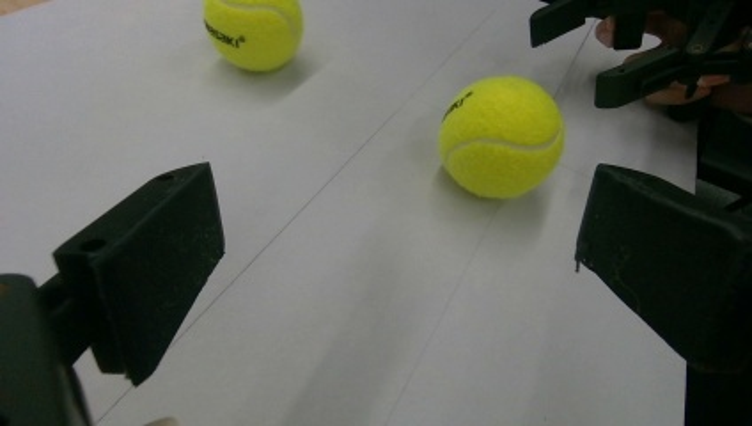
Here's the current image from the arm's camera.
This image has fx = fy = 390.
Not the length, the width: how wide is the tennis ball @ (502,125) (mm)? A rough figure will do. 63 mm
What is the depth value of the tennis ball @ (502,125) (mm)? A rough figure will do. 186 mm
